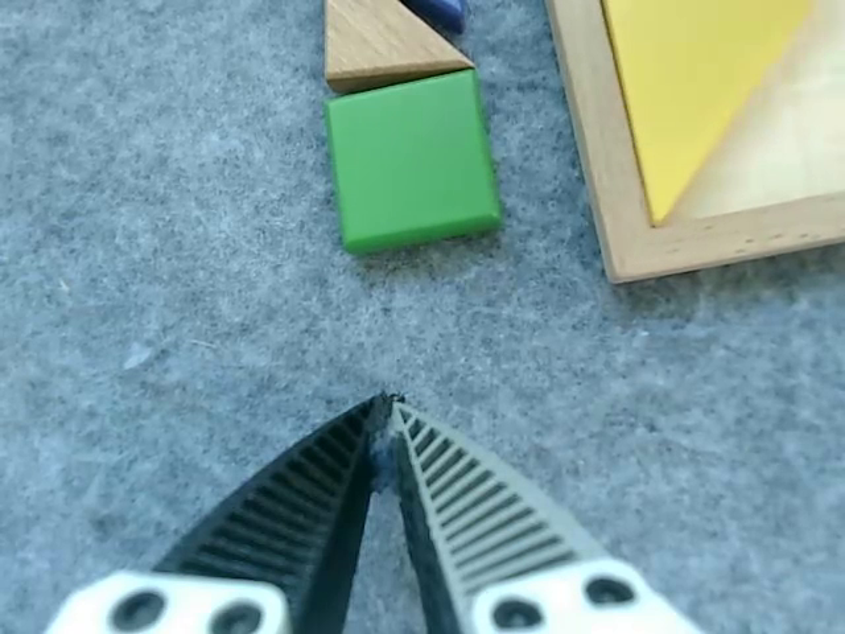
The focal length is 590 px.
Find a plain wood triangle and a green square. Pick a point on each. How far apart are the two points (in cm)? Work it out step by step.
Plain wood triangle: at (379, 45), depth: about 13.2 cm
Green square: at (415, 178), depth: about 12.8 cm
Difference in the image plane: about 3.1 cm
Depth difference = 13.2 - 12.8 = 0.4 cm
Total distance = sqrt(difference in the image plane^2 + depth difference^2) = sqrt(3.1^2 + 0.4^2) = 3.1 cm
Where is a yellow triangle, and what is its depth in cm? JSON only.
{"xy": [693, 58], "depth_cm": 12.1}
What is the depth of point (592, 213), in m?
0.13
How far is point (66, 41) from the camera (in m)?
0.15
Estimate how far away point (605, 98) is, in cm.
12.4
